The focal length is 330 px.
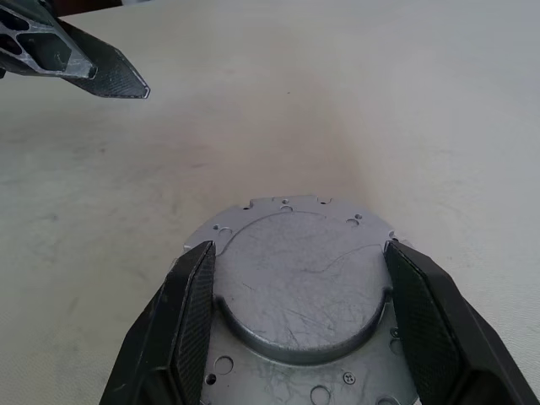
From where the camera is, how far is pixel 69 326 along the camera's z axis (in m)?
0.128

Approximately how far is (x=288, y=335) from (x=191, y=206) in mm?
101

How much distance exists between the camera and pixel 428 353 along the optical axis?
0.238 feet

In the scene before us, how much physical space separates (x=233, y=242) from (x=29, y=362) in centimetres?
8.7

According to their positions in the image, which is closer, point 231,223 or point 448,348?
point 448,348

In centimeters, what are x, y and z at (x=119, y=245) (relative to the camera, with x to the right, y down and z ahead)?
(-6.9, 2.1, 15.7)

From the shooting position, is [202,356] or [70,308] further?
[70,308]

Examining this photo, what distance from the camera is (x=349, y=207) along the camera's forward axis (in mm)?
119

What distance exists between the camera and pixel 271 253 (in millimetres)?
105

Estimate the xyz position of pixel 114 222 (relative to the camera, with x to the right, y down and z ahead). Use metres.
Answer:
(-0.077, 0.011, 0.169)

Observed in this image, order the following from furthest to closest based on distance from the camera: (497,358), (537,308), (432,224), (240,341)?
(432,224) > (537,308) > (240,341) > (497,358)

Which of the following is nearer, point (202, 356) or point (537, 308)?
point (202, 356)

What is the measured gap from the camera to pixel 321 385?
80mm

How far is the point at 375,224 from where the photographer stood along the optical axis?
11.3 centimetres

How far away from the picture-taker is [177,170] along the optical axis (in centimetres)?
19.1

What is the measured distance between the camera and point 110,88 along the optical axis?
0.152m

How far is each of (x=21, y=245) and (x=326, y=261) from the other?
15.2 centimetres

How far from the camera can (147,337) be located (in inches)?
2.61

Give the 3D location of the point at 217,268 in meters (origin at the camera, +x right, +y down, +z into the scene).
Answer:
(-0.015, 0.021, 0.102)

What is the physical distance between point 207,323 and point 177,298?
0.058 ft

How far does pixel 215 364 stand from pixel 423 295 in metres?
0.055

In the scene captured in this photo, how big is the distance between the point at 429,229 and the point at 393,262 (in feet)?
0.207

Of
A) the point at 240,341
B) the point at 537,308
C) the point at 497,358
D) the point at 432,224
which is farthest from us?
the point at 432,224
